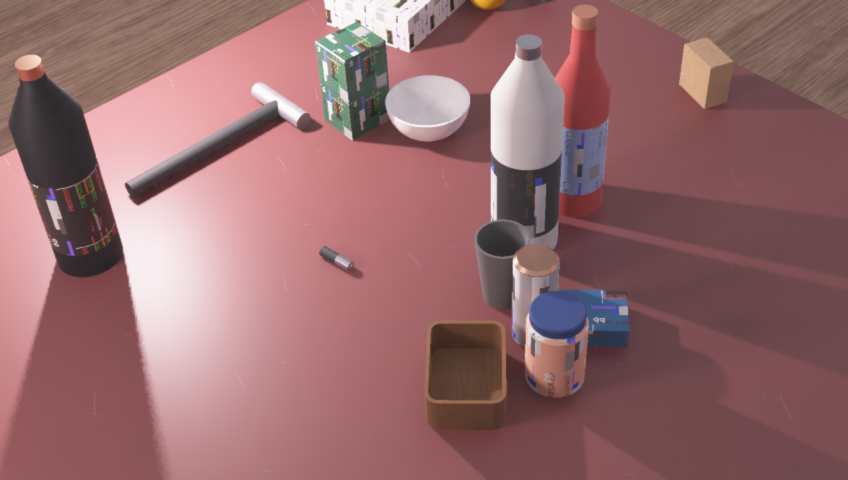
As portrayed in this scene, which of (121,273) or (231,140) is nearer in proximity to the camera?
(121,273)

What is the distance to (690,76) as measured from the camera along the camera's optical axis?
5.865 ft

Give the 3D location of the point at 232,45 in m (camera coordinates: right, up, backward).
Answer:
(-0.311, 0.316, -1.950)

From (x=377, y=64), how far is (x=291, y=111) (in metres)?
0.157

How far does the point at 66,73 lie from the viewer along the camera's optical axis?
328.8cm

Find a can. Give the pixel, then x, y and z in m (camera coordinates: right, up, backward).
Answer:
(531, 283), at (0.123, -0.050, -1.372)

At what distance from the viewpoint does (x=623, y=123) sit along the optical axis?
5.787ft

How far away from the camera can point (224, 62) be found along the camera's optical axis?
1.917 meters

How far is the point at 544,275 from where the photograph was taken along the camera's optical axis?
4.474 feet

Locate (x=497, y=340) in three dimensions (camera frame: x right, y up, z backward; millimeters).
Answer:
(88, -121, -1442)

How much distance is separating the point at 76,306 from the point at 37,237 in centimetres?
15.5

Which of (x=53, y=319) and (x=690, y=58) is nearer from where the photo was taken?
(x=53, y=319)

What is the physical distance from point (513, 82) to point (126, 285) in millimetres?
571

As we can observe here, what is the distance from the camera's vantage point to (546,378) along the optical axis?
54.07 inches

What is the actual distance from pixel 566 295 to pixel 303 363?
333 mm

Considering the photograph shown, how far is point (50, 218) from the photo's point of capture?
1.510 m

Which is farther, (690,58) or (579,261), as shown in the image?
(690,58)

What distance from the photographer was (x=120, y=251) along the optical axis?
159.8cm

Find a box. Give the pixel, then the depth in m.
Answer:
(706, 72), 1.742 m
